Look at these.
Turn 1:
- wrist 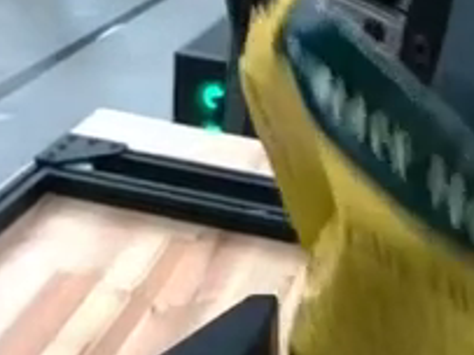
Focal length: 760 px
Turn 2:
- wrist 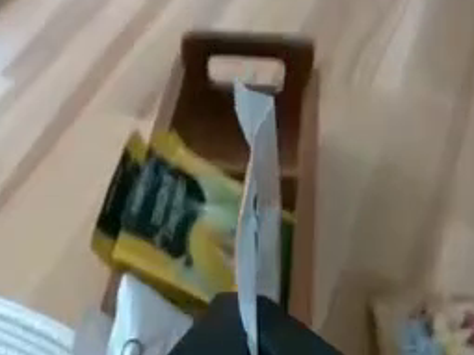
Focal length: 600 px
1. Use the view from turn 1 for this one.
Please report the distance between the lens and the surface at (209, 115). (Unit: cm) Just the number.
212.3
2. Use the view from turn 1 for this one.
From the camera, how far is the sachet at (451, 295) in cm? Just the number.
6.6
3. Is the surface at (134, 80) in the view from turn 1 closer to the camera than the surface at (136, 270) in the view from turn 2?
No
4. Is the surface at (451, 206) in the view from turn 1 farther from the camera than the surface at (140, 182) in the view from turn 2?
No
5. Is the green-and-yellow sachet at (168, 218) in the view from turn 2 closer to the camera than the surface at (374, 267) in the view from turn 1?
No
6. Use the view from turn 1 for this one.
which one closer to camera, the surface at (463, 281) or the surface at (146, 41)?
surface at (463, 281)
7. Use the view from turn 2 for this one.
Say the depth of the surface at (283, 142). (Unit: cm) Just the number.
33.9
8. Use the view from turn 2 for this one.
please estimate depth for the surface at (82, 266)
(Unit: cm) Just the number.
29.4
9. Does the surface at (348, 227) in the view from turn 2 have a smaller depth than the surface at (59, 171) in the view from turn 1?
Yes
